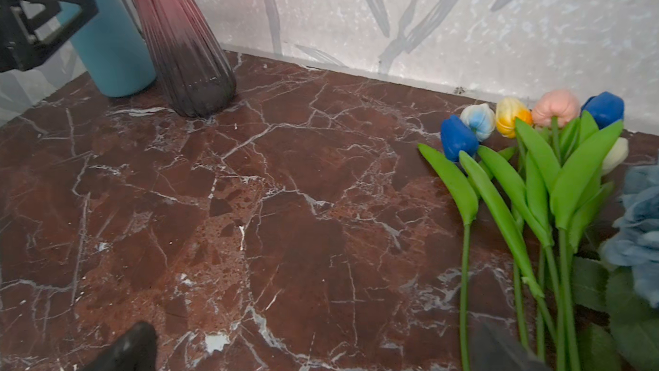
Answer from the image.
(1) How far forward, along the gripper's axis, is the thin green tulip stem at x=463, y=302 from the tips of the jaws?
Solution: Something like 11.5 centimeters.
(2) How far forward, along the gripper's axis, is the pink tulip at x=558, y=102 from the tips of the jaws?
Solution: Something like 23.2 centimeters.
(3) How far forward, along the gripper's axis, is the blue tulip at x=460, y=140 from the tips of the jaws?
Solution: Something like 22.9 centimeters.
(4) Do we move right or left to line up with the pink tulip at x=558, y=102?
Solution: Right, as far as I can tell.
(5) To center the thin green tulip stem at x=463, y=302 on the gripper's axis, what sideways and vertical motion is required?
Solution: In gripper coordinates, pointing the fingers straight at the thin green tulip stem at x=463, y=302 calls for a shift of 11.8 centimeters to the right and 12.3 centimeters down.
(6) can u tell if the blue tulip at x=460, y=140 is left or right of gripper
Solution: Right, I think.
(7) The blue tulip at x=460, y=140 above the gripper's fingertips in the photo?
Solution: Yes.
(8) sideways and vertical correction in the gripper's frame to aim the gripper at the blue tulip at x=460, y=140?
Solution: The in-plane displacement from the gripper axis to the blue tulip at x=460, y=140 amounts to 14.5 centimeters to the right and 4.4 centimeters down.
